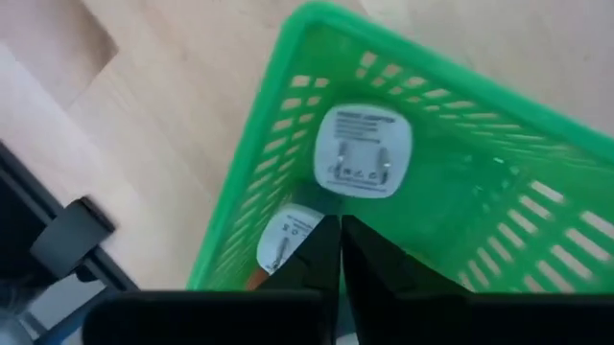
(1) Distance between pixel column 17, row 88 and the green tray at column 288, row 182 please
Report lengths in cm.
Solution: 14
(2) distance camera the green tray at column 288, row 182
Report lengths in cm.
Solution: 14
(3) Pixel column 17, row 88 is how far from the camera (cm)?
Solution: 15
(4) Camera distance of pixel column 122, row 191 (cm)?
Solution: 16
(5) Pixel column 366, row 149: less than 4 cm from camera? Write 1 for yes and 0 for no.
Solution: 0
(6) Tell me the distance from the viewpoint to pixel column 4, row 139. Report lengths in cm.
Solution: 17
